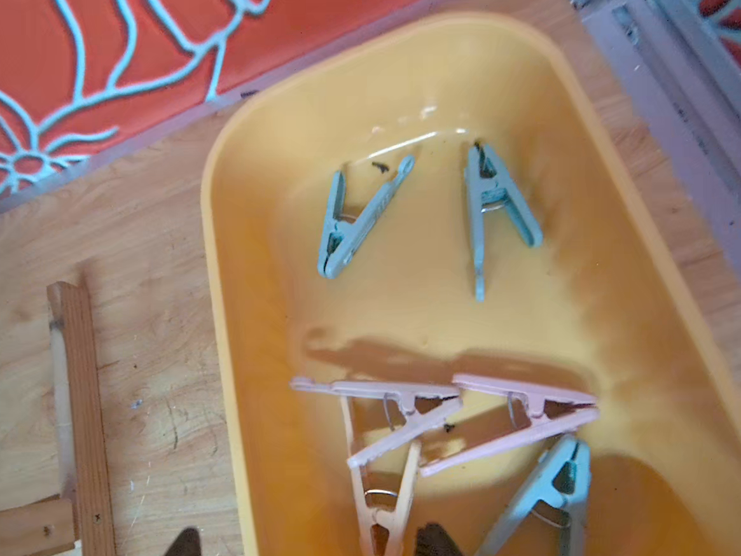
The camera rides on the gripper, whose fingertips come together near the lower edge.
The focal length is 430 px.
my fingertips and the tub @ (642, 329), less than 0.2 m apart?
yes
